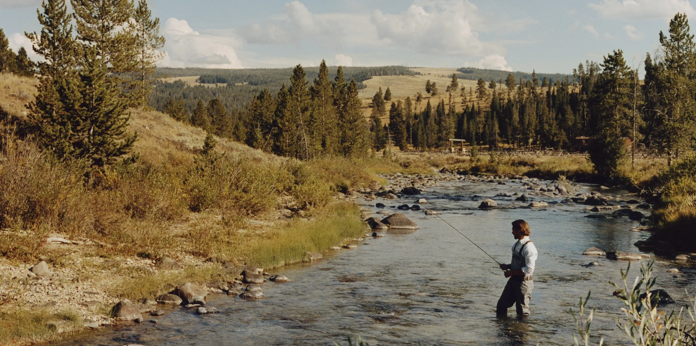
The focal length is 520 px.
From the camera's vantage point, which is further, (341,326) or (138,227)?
(138,227)

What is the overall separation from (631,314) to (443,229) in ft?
61.8

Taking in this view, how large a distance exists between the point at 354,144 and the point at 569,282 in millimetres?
57167

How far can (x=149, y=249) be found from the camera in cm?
1372

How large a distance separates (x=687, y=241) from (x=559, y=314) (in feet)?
33.5

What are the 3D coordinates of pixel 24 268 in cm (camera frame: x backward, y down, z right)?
(-1103, 204, -690)

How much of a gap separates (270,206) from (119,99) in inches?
295

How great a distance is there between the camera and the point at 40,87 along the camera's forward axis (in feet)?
79.3

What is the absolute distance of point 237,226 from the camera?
60.1 feet

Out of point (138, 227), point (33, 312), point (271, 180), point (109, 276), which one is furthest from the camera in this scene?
point (271, 180)

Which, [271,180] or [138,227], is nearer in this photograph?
[138,227]

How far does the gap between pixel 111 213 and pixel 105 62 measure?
1912 cm

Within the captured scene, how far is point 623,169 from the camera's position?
1810 inches

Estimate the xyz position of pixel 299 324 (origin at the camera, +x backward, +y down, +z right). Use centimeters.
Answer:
(-1032, 301, -97)

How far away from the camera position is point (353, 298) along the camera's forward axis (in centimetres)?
1221

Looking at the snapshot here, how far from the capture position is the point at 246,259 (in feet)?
49.4

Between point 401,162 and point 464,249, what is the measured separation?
59910 mm

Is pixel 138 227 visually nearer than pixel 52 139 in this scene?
Yes

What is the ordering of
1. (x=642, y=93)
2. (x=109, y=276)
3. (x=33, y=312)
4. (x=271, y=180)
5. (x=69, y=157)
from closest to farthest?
(x=33, y=312) < (x=109, y=276) < (x=69, y=157) < (x=271, y=180) < (x=642, y=93)

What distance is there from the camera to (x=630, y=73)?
47562 mm

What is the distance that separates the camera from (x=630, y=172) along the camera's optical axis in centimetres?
4434

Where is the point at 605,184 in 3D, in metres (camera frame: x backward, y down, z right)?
(-46.91, 1.01, 23.38)

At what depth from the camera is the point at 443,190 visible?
1681 inches
